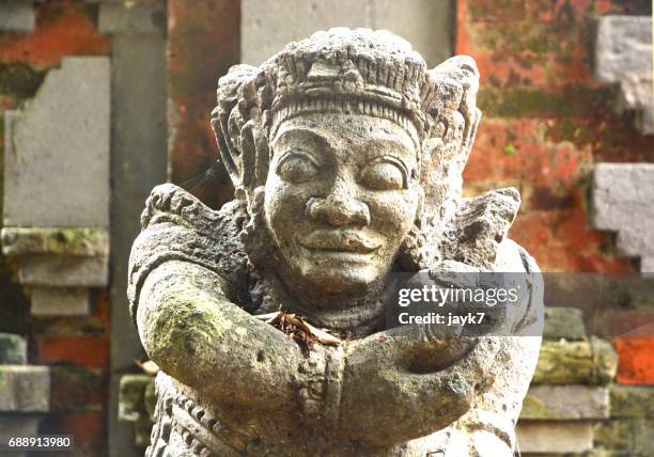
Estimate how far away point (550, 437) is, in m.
4.12
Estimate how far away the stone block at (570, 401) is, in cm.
409.0
